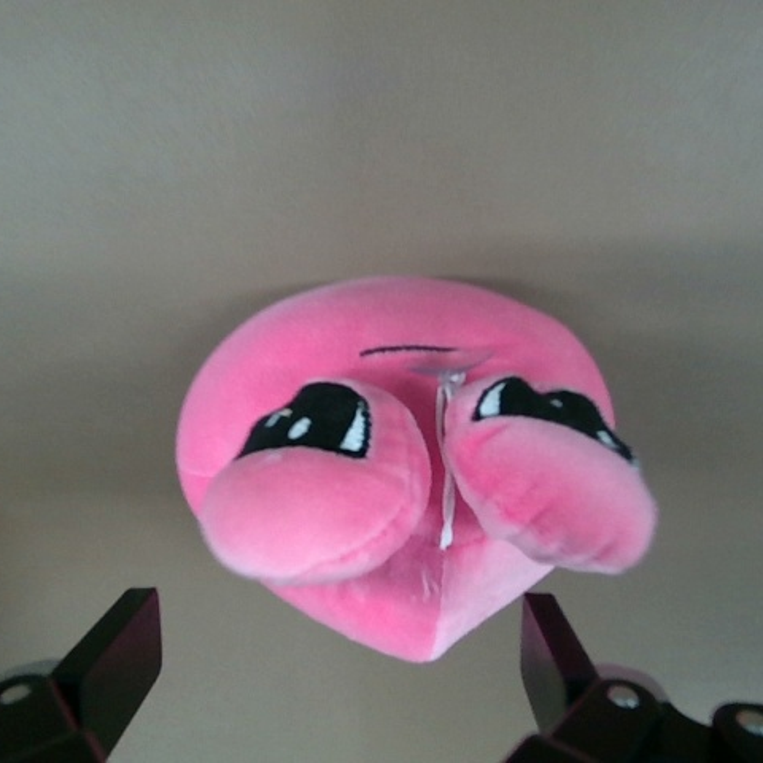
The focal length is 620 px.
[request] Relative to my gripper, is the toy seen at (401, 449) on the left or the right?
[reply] right
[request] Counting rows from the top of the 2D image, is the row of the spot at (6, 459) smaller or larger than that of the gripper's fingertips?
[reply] smaller
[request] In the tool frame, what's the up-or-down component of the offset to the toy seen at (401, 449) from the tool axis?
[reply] up by 4.6 centimeters
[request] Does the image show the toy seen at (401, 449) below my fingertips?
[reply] no
